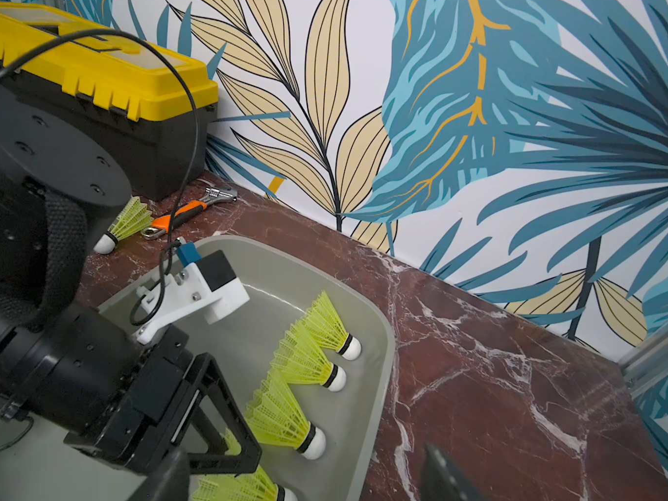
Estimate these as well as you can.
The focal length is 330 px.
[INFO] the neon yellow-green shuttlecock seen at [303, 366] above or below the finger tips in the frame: Above.
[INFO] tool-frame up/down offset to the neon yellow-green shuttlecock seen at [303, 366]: Down: 13 centimetres.
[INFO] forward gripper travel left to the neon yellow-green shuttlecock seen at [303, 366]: 19 centimetres.
